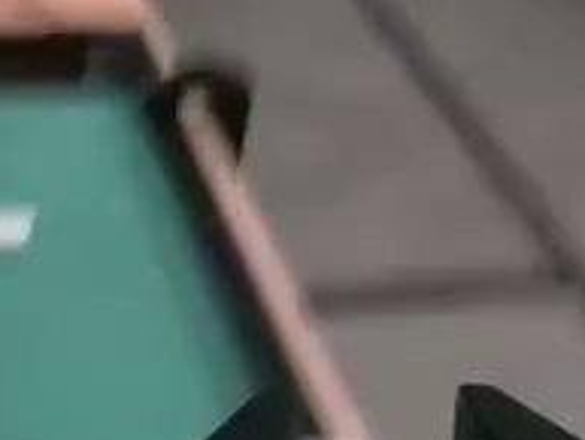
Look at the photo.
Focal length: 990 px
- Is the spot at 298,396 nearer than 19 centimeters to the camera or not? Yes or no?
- No.
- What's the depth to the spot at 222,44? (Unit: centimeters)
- 241.2 centimeters.
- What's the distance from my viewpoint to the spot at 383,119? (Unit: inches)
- 90.5 inches.
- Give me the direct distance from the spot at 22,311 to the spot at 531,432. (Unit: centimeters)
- 39.5 centimeters.
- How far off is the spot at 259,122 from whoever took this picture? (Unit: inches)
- 85.8 inches.
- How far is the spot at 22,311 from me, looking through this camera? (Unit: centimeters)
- 45.7 centimeters.
